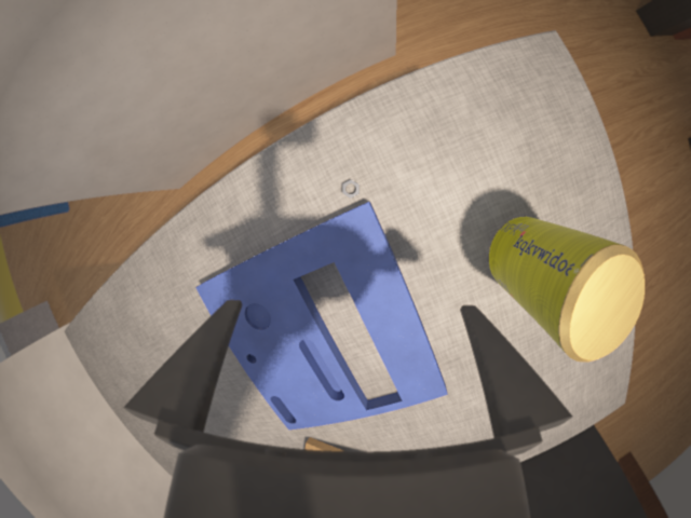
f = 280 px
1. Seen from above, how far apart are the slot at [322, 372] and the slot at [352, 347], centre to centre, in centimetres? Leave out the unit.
4.2
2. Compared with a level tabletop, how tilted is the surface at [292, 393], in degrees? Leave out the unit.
0
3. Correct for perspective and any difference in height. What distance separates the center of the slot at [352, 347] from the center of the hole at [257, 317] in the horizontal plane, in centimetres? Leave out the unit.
9.1
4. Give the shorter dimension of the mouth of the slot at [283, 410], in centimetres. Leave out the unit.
1.4
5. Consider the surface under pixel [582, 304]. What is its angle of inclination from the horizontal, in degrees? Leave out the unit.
1
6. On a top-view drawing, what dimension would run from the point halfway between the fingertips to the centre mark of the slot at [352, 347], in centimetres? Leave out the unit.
8.8
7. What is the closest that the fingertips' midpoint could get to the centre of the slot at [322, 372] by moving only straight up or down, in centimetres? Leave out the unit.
12.6
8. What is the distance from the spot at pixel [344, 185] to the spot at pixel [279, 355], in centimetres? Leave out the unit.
16.8
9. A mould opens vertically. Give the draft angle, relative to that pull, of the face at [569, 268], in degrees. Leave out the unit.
0
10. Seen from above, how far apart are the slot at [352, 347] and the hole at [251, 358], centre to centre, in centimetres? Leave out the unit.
10.6
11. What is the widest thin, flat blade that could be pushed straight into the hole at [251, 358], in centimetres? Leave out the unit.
1.2
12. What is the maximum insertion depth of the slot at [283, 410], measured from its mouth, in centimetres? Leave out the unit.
1.5
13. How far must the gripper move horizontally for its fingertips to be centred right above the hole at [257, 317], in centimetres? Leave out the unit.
12.0
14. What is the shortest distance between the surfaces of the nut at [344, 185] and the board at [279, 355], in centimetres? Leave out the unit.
0.8
